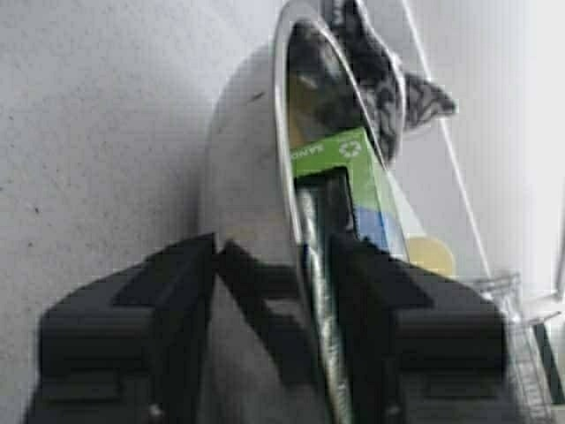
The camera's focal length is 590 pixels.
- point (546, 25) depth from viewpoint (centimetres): 61.7
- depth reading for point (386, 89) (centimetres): 52.1
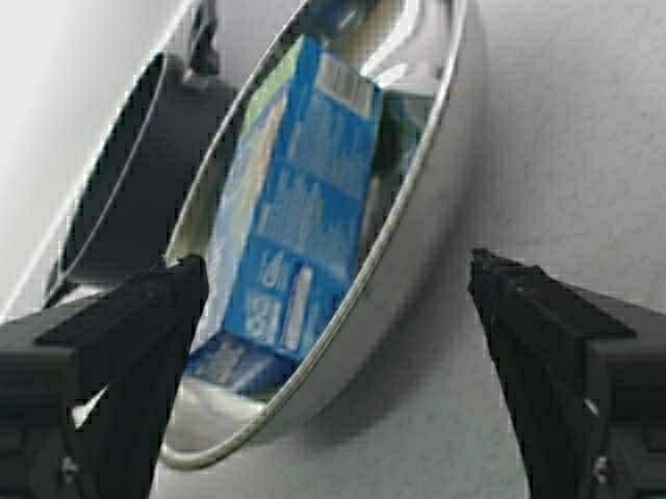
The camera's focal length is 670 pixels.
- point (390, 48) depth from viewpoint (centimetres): 37.3
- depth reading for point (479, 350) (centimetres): 21.5
